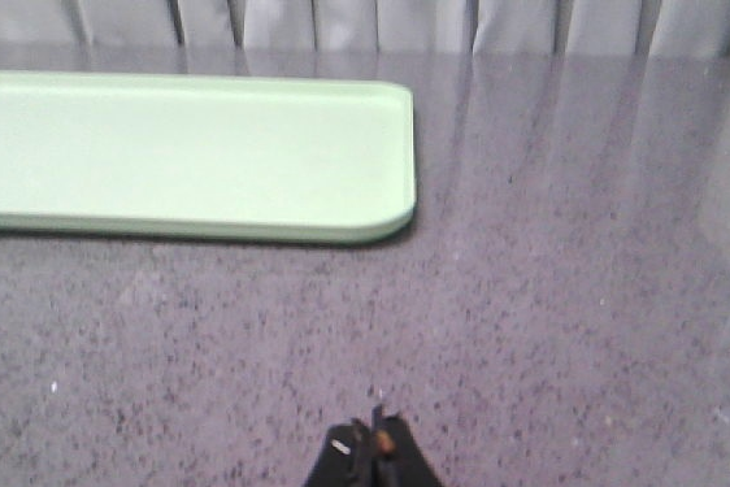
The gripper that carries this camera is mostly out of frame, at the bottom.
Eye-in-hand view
The light green tray at column 261, row 159 is on the left or the right of the end effector?
Left, as far as I can tell.
How far must the end effector move forward until its tips are level with the light green tray at column 261, row 159? Report lengths in millimeters.
Roughly 317mm ahead of the tips.
